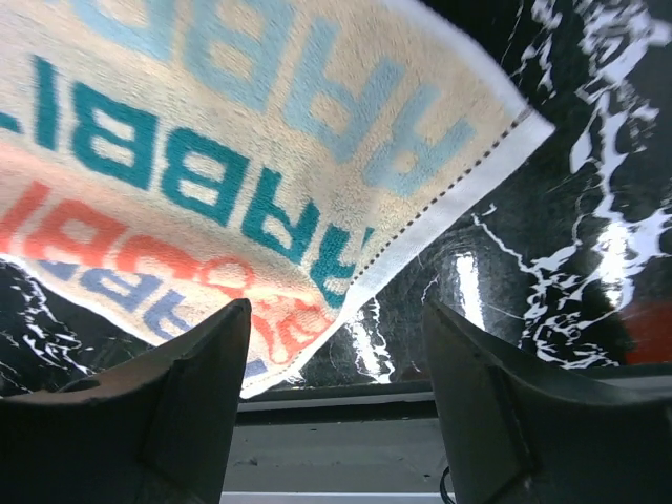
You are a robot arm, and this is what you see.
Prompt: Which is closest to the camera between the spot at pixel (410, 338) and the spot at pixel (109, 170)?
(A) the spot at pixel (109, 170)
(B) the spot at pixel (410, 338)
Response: (A) the spot at pixel (109, 170)

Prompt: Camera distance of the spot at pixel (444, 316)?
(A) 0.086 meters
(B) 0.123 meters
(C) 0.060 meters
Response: (B) 0.123 meters

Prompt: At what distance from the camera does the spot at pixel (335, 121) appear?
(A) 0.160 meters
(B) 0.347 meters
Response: (A) 0.160 meters

